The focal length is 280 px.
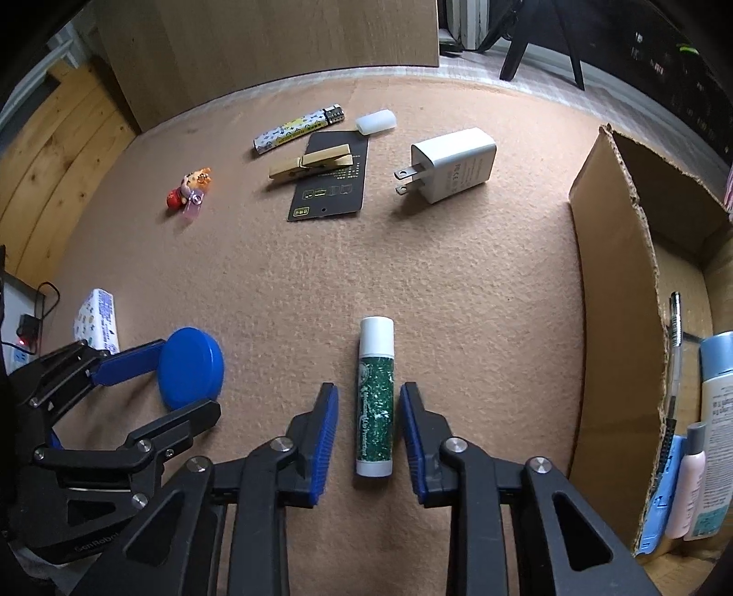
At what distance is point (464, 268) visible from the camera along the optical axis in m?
0.143

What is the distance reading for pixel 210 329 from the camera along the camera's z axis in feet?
0.512

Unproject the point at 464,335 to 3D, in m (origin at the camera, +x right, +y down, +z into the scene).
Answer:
(0.047, 0.008, 0.133)

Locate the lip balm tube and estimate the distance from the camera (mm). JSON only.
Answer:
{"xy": [375, 398], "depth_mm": 116}

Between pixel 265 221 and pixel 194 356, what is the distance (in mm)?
100

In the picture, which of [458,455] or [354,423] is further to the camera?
[354,423]

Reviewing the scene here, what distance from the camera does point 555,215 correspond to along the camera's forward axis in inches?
5.71

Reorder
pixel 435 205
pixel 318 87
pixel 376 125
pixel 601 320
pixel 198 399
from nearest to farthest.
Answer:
1. pixel 601 320
2. pixel 198 399
3. pixel 435 205
4. pixel 376 125
5. pixel 318 87

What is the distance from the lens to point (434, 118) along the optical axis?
7.40 inches

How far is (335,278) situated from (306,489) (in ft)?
0.364

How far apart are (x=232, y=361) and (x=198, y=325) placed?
0.128 ft

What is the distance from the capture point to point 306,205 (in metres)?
0.173

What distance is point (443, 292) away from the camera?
5.55 inches

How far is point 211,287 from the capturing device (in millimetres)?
166

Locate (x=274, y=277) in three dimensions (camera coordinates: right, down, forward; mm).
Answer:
(-55, -24, 159)

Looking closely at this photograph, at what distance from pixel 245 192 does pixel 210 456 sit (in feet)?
0.612

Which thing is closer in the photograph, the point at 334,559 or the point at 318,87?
the point at 334,559

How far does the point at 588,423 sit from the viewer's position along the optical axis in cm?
9.6
